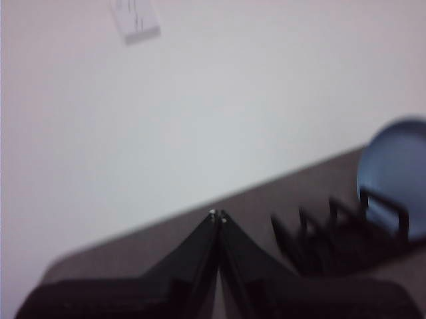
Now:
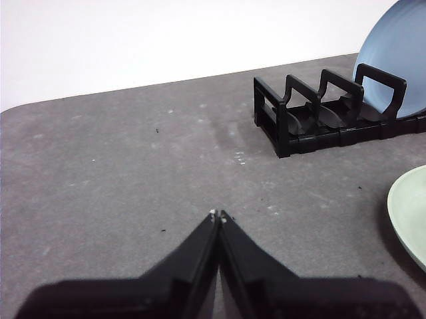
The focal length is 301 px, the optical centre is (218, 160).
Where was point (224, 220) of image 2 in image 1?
on the gripper
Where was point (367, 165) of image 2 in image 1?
hidden
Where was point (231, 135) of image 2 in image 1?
hidden
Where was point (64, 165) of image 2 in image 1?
out of view
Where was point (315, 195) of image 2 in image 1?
out of view
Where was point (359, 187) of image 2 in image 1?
out of view
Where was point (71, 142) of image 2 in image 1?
hidden
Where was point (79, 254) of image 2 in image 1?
out of view
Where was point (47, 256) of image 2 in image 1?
out of view
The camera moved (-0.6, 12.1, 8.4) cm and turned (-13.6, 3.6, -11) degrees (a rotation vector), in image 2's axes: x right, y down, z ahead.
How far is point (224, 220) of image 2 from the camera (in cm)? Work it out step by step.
Match in image 1: it moves with the camera, so can't triangulate
Depth by eye ~ 11.8 cm
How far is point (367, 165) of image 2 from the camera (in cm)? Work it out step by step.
Match in image 1: hidden, so can't triangulate
Depth by eye ~ 37.5 cm
